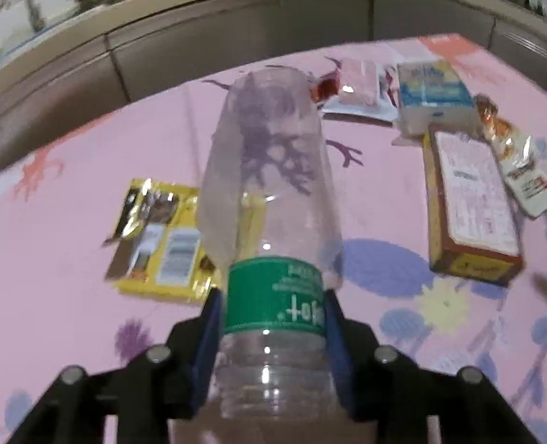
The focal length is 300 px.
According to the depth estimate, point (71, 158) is 26.7 cm from the camera.
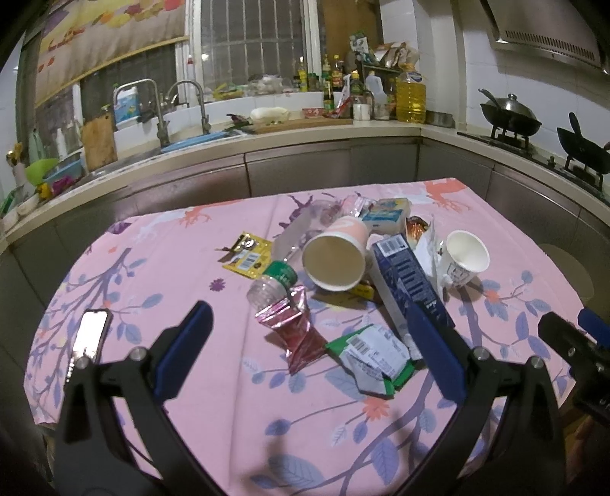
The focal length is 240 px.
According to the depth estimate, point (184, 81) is 75.6 cm from the camera.
